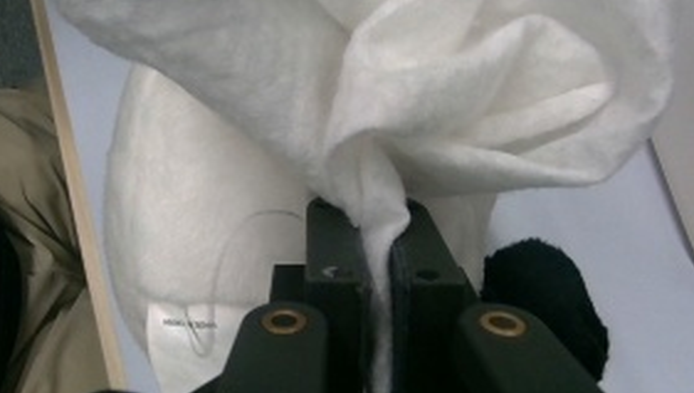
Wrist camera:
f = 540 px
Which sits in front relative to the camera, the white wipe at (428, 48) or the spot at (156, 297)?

white wipe at (428, 48)

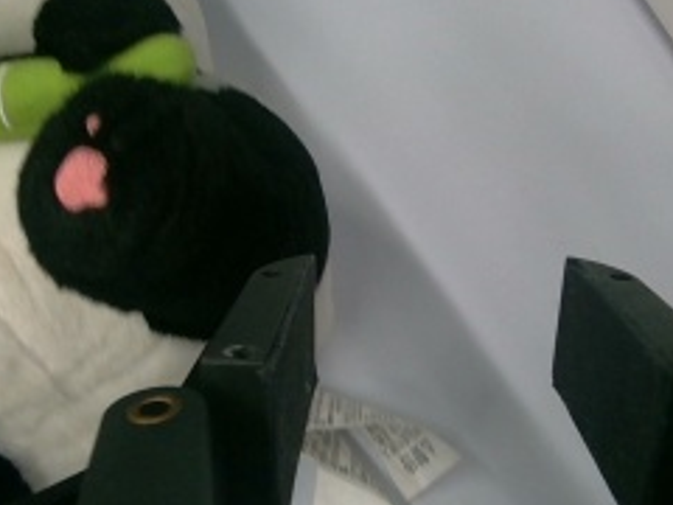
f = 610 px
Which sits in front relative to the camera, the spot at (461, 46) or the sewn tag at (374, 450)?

sewn tag at (374, 450)

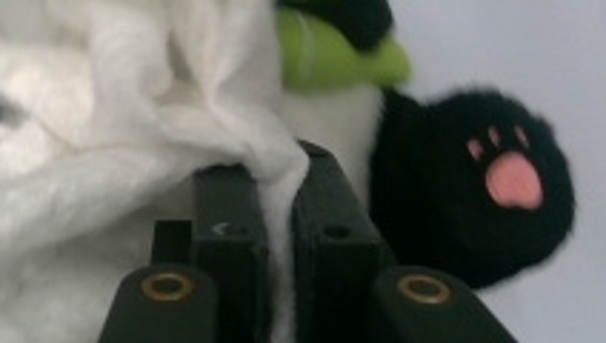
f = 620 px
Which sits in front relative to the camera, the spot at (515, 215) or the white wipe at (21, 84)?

white wipe at (21, 84)

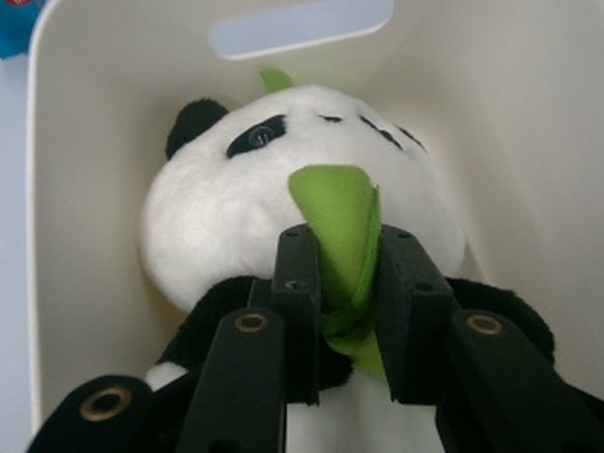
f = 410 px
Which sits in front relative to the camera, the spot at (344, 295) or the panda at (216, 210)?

spot at (344, 295)

